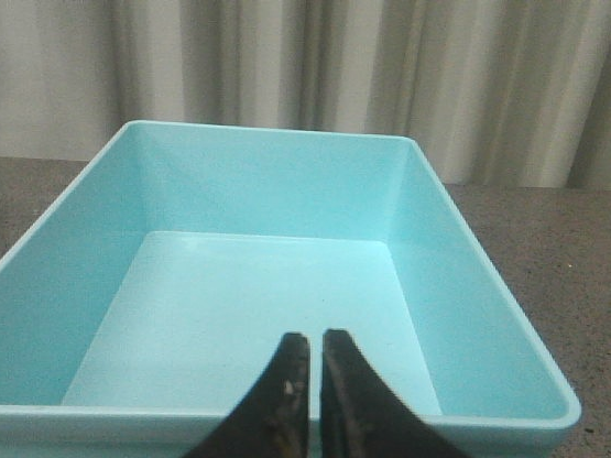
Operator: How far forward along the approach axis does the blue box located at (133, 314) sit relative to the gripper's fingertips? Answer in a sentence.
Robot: In the gripper's forward direction, the gap from the tips to the blue box measures 9.6 inches.
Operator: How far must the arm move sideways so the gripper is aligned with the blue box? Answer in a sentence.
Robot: The side-to-side move that centers the gripper on the blue box is 4.8 inches to the left.
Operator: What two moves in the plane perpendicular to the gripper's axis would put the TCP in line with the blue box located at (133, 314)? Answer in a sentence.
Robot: The in-plane displacement from the gripper axis to the blue box located at (133, 314) amounts to 4.8 inches to the left and 4.3 inches down.
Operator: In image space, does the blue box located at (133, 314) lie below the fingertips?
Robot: No.
